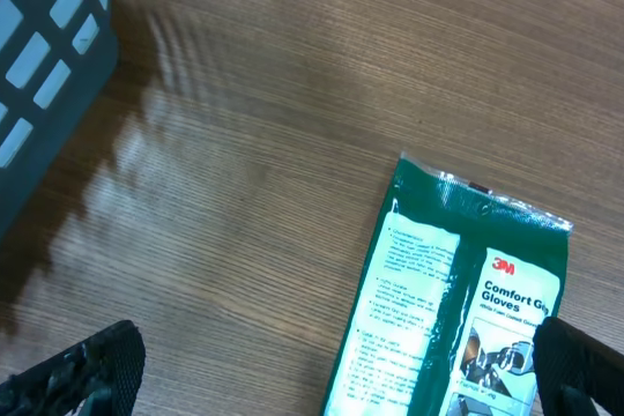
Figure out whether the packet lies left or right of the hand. Hmm, right.
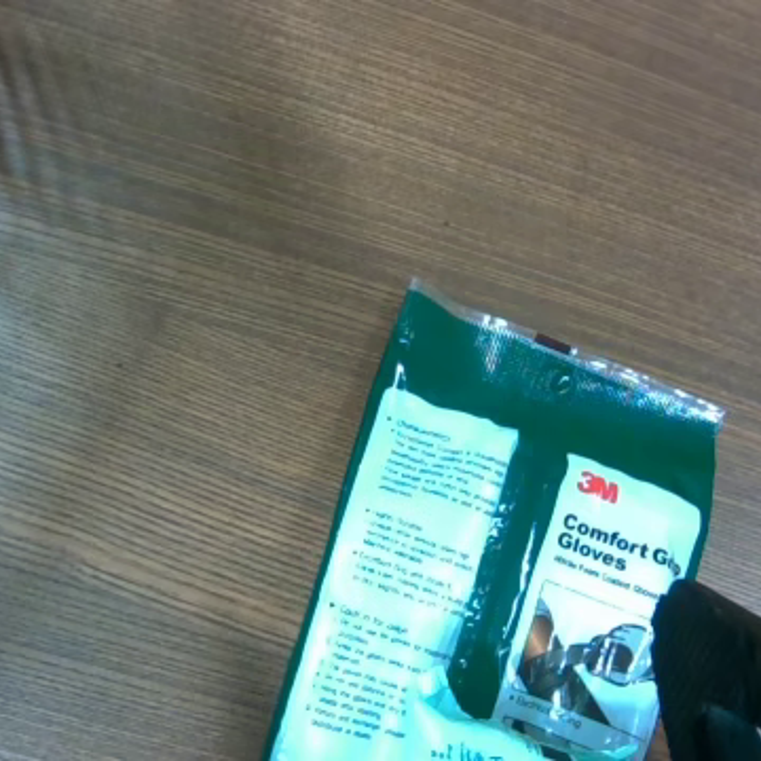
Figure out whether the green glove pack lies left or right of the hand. Hmm, right.
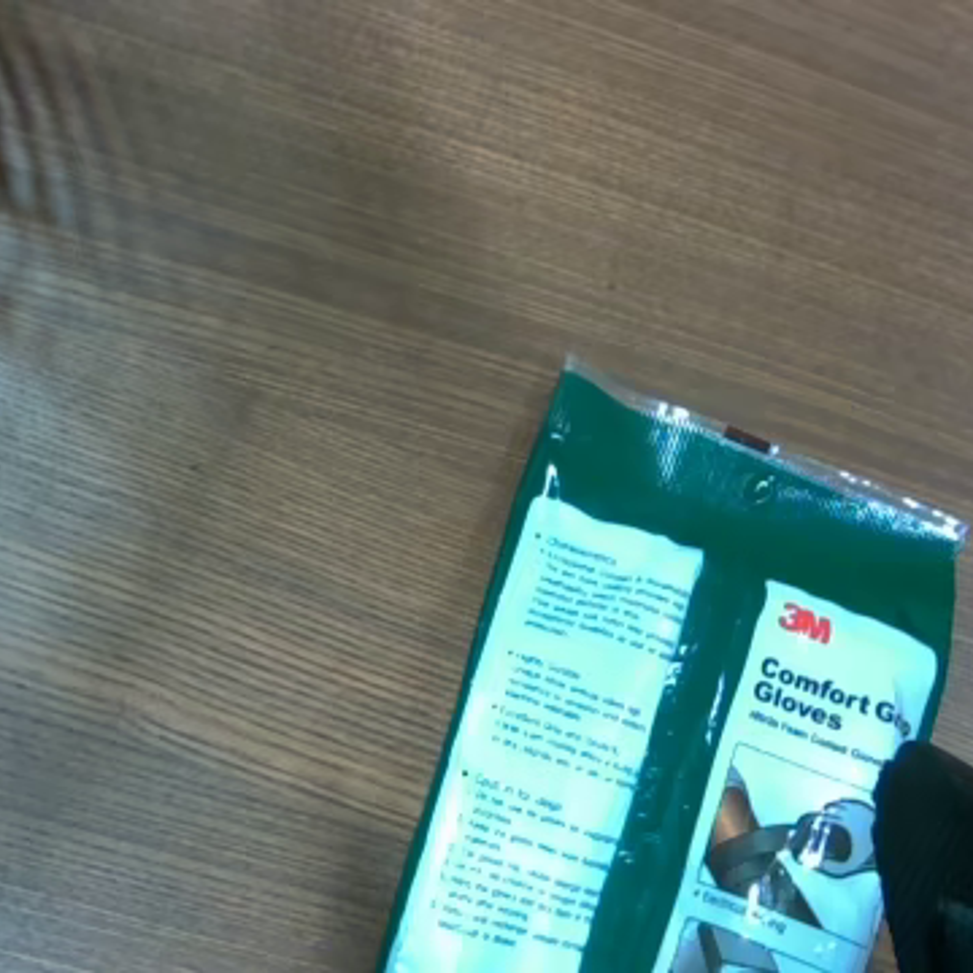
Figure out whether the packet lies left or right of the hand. Hmm, right.
